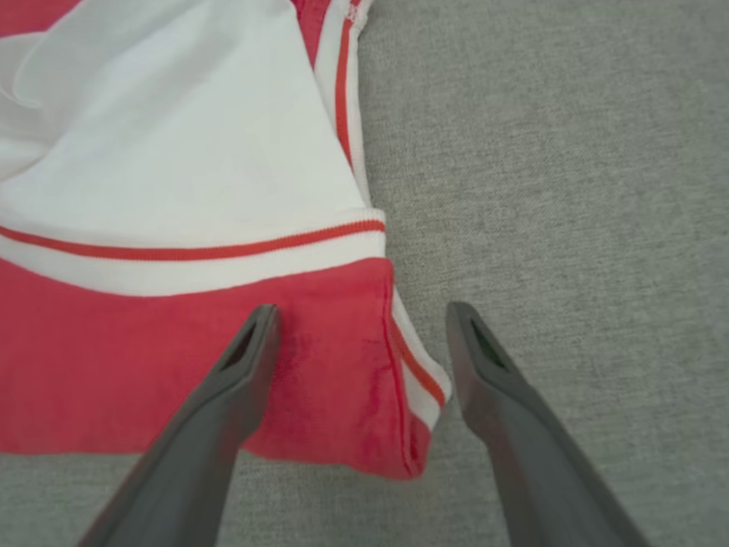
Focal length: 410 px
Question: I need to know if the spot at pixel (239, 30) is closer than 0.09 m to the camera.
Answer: no

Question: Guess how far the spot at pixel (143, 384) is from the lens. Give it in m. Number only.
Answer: 0.116

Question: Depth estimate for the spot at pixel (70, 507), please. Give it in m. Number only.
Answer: 0.114

